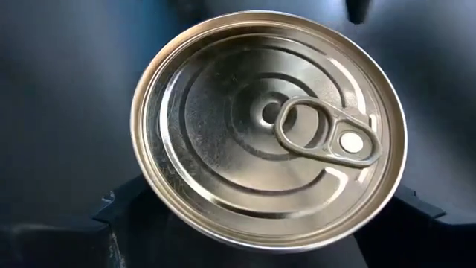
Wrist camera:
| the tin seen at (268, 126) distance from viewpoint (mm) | 86 |
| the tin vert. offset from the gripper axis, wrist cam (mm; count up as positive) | 28 |
